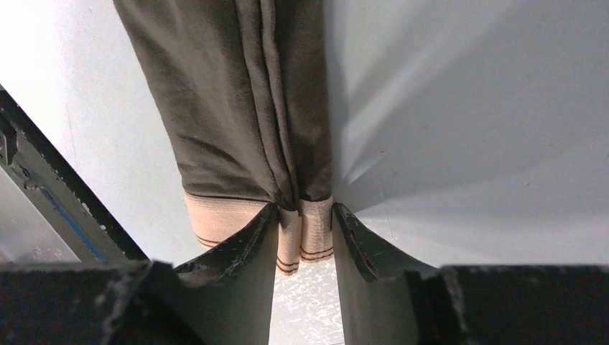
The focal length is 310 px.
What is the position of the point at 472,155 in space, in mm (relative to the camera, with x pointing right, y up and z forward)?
(59, 7, 110)

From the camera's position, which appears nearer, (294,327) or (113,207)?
(294,327)

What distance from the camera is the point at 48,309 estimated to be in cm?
3.1

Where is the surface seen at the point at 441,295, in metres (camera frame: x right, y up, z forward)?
(0.015, -0.014, 0.035)

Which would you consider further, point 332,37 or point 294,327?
point 294,327

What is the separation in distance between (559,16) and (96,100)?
0.258 metres

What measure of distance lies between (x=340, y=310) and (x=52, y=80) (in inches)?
10.68

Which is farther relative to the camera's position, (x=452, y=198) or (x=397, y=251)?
(x=452, y=198)

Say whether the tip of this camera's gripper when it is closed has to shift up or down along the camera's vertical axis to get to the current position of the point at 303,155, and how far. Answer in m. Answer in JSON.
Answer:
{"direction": "up", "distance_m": 0.025}

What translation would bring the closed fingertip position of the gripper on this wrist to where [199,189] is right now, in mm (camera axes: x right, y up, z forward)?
(-55, 9, 9)

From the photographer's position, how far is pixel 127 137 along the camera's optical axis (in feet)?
0.716

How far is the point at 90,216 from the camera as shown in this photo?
0.315m

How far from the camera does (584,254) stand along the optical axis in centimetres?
10.5

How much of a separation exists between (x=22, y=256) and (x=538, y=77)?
763 mm

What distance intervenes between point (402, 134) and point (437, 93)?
20 millimetres

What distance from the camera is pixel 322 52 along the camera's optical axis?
119mm

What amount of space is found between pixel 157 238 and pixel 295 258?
163 mm

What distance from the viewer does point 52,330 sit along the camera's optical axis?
30 millimetres

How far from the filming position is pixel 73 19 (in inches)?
7.55

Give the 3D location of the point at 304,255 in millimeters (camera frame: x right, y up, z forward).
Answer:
(-1, -41, 155)

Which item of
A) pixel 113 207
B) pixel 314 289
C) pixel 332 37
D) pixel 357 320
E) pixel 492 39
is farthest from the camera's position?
pixel 113 207

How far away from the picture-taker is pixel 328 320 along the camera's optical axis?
0.632 ft

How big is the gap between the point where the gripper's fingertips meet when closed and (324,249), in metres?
0.023

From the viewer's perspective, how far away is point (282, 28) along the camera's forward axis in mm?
115

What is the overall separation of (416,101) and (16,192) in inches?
20.14

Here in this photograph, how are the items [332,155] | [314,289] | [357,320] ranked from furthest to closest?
[314,289] > [332,155] > [357,320]

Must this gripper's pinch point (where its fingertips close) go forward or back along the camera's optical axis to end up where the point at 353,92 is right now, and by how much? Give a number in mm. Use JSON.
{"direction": "back", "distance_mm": 28}
